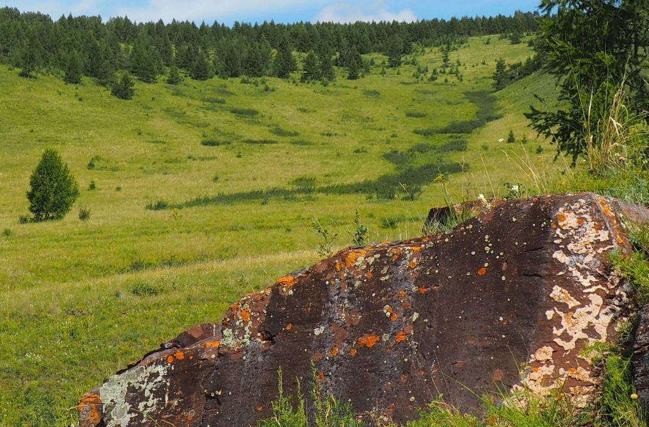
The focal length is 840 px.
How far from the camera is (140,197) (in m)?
59.5

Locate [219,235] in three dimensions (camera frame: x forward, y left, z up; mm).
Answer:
(41067, 5255, -1114)

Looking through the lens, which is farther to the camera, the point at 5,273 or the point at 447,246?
the point at 5,273

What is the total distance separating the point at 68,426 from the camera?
13.0 m

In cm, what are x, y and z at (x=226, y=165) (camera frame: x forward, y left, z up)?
(7752, 922, 445)

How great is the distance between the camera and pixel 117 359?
67.6 feet

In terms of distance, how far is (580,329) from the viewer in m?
5.74

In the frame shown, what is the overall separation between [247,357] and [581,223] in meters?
2.63

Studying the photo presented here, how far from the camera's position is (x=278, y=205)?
176ft

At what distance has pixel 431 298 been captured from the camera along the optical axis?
6.26 m

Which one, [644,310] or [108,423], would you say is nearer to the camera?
[644,310]

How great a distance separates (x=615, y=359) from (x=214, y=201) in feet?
171

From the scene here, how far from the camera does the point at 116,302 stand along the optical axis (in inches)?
1043

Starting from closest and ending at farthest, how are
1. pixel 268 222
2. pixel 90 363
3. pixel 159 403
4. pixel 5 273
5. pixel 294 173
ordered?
pixel 159 403 < pixel 90 363 < pixel 5 273 < pixel 268 222 < pixel 294 173

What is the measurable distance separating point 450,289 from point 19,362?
16.8 m

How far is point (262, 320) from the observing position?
22.5 feet

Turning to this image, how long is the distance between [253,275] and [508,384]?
23973 mm

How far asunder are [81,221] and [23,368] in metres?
29.3

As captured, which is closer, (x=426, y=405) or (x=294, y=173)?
(x=426, y=405)

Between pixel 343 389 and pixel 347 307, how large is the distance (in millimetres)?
682

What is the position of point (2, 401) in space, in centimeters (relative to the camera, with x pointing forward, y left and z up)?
(1730, 689, -405)

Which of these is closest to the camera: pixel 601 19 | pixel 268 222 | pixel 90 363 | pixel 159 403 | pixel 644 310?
pixel 644 310

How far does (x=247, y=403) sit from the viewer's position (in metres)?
6.43
